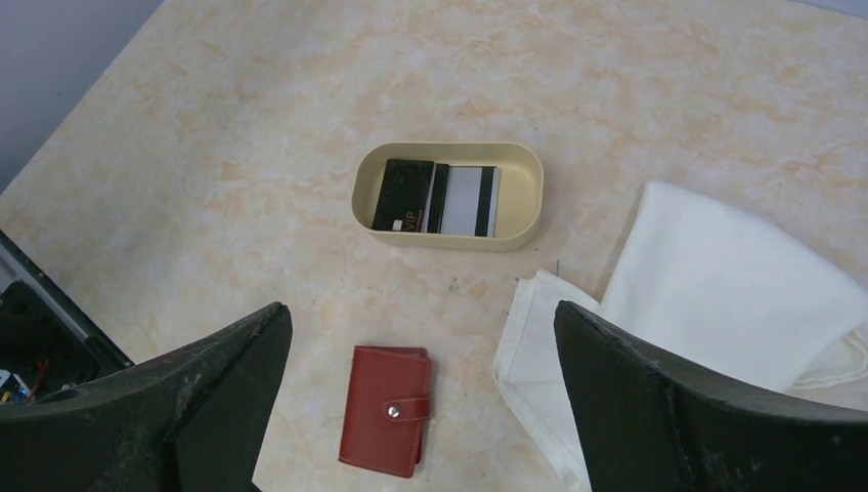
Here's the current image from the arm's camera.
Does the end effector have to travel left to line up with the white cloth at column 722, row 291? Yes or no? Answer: No.
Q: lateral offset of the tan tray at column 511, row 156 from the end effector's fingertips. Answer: Right by 8.3 centimeters.
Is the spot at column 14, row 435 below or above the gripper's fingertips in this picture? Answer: Below.
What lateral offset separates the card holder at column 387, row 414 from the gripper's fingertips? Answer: Left by 3.8 centimeters.
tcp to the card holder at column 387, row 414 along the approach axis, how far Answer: 6.3 centimeters.
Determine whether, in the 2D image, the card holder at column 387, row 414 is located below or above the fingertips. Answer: Below.
